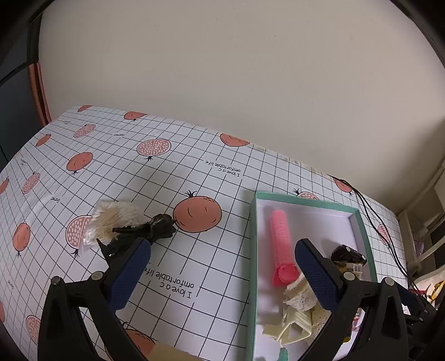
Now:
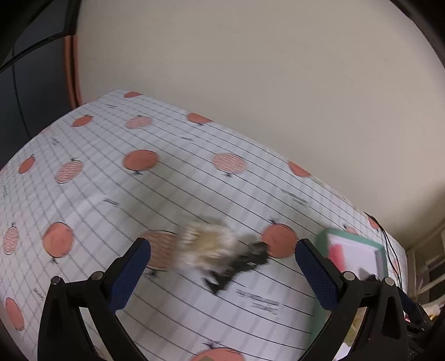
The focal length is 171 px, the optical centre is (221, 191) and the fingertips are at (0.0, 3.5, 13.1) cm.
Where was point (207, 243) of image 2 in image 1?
[107, 218]
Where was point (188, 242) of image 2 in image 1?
[94, 219]
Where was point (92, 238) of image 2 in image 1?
[41, 230]
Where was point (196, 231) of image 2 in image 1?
[102, 209]
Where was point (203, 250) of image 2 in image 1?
[103, 223]
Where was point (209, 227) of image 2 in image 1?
[114, 204]
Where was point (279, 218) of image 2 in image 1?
[199, 191]
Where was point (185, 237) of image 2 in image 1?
[93, 215]
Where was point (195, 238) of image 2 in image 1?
[99, 215]
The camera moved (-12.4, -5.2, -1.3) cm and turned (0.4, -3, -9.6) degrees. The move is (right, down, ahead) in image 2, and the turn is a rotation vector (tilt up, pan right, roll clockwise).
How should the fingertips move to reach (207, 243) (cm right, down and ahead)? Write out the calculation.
Same point in image 1: (107, 218)
Lens distortion: too large to triangulate
Estimated depth ~ 20.7 cm
Right of the camera ~ -1.8 cm
Down from the camera ~ 6.6 cm
From the fingertips = (right, down, depth) - fingertips = (-1.8, 6.6, 20.7) - (0.0, 3.5, 13.1) = (-1.8, 3.1, 7.6) cm
Is that point where the fingertips would close? no
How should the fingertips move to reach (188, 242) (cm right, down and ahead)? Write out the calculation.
Same point in image 1: (94, 219)
Lens distortion: too large to triangulate
Estimated depth ~ 20.4 cm
Right of the camera ~ -4.1 cm
Down from the camera ~ 6.3 cm
From the fingertips = (right, down, depth) - fingertips = (-4.1, 6.3, 20.4) - (0.0, 3.5, 13.1) = (-4.1, 2.8, 7.3) cm
Is that point where the fingertips would close? no
